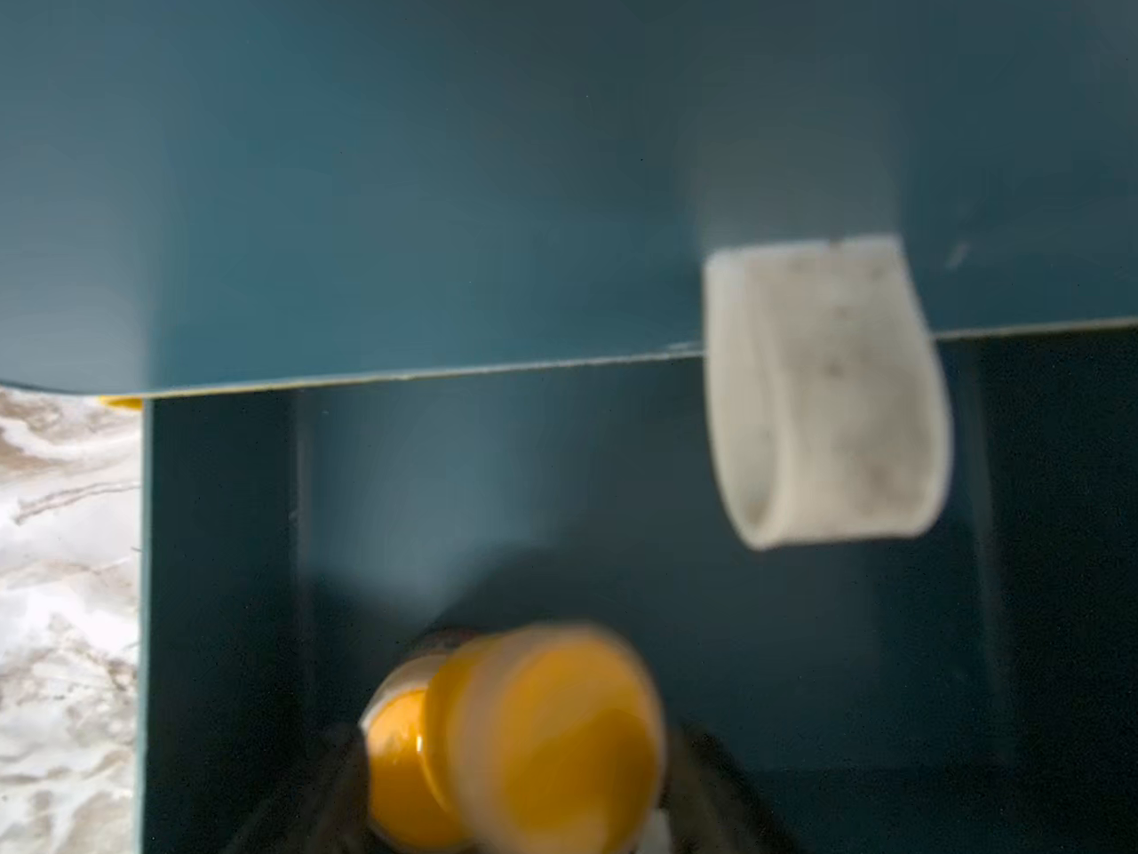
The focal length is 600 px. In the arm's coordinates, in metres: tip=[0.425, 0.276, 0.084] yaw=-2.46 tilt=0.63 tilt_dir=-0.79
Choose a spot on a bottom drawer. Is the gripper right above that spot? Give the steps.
Bottom drawer: at (1002, 699)
Where the gripper would land: (539, 661)
Error right in the image ≈ 0.117 m
Error up in the image ≈ -0.006 m
Image right, in the arm's axes = (cos(yaw), sin(yaw)) = (cos(-2.46), sin(-2.46)) = (-0.777, -0.630)
Image up, in the arm's axes = (-sin(yaw), cos(yaw)) = (0.630, -0.777)
Move = error right × image right + error up × image up = 0.117 × (-0.777, -0.630) + (-0.006) × (0.630, -0.777) = (-0.095, -0.069) m
Target = tip + move = (0.425, 0.276) + (-0.095, -0.069) = (0.330, 0.207) m
Length of the move = √((-0.095)² + (-0.069)²) = 0.117 m
Lined up (within 0.02 m)? 0.117 ≥ 0.02, so no
